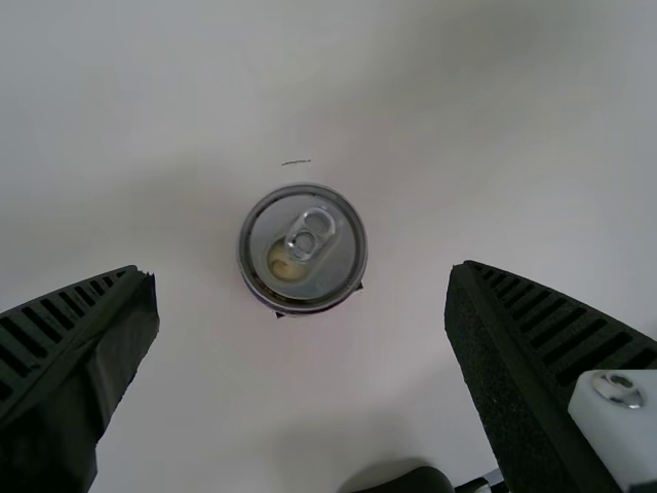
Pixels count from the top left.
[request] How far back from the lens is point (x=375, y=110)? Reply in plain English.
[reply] 34.8 centimetres from the camera.
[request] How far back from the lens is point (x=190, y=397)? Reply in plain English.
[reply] 29.5 centimetres from the camera.
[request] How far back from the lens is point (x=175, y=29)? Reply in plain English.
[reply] 34.7 centimetres from the camera.
